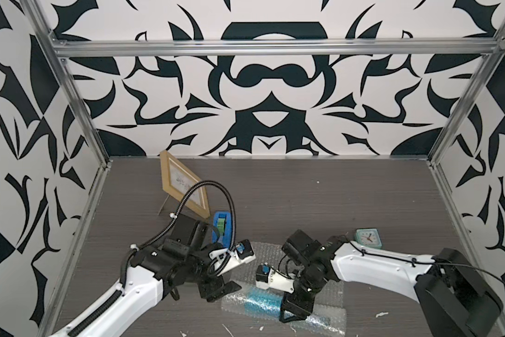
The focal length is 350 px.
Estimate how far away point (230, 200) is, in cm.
68.6
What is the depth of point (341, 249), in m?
0.656
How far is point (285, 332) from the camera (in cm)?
86.2
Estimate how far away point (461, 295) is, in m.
0.519
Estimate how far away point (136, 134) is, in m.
1.192
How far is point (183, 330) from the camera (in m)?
0.863
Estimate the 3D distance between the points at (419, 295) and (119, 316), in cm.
41.5
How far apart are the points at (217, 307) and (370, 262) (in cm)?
44.7
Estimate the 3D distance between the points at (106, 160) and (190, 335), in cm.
71.6
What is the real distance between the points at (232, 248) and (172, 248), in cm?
11.6
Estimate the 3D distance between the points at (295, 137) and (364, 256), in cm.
68.9
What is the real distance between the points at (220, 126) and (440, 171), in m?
0.804
